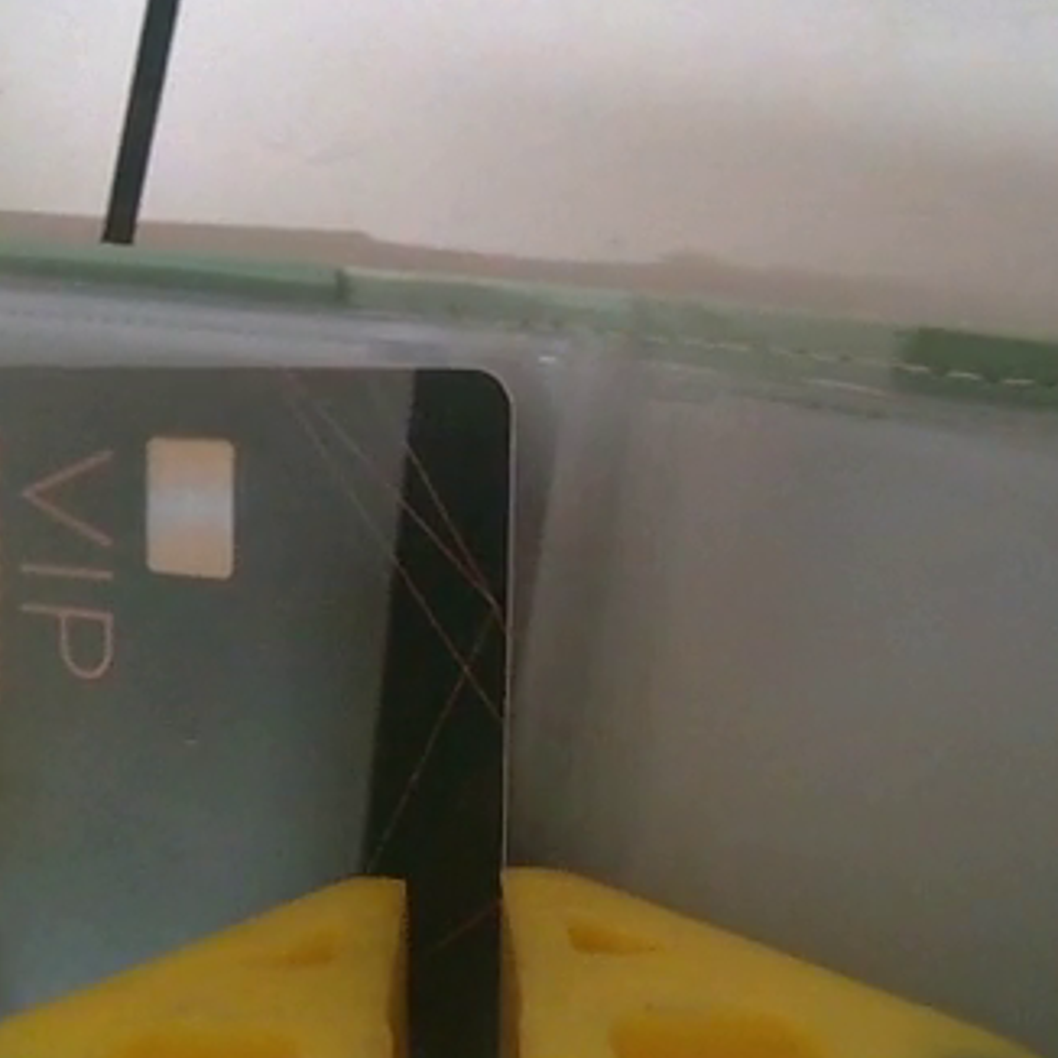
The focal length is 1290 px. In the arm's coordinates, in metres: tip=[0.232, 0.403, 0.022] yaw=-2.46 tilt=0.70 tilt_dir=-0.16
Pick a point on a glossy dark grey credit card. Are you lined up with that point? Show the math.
Glossy dark grey credit card: at (196, 650)
Spot straight below the gripper: (457, 940)
Error right in the picture ≈ -0.022 m
Error up in the picture ≈ 0.020 m
Picture right, in the arm's axes = (cos(yaw), sin(yaw)) = (cos(-2.46), sin(-2.46)) = (-0.777, -0.630)
Picture up, in the arm's axes = (-sin(yaw), cos(yaw)) = (0.630, -0.777)
Move = error right × picture right + error up × picture up = -0.022 × (-0.777, -0.630) + 0.020 × (0.630, -0.777) = (0.030, -0.002) m
Goal = tip + move = (0.232, 0.403) + (0.030, -0.002) = (0.262, 0.401) m
Length of the move = √(0.030² + (-0.002)²) = 0.030 m
Lined up (within 0.02 m)? 0.030 ≥ 0.02, so no
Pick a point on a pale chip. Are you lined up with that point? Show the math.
Pale chip: at (193, 511)
Spot straight below the gripper: (457, 940)
Error right in the picture ≈ -0.021 m
Error up in the picture ≈ 0.031 m
Picture right, in the arm's axes = (cos(yaw), sin(yaw)) = (cos(-2.46), sin(-2.46)) = (-0.777, -0.630)
Picture up, in the arm's axes = (-sin(yaw), cos(yaw)) = (0.630, -0.777)
Move = error right × picture right + error up × picture up = -0.021 × (-0.777, -0.630) + 0.031 × (0.630, -0.777) = (0.036, -0.011) m
Goal = tip + move = (0.232, 0.403) + (0.036, -0.011) = (0.268, 0.392) m
Length of the move = √(0.036² + (-0.011)²) = 0.038 m
Lined up (within 0.02 m)? 0.038 ≥ 0.02, so no
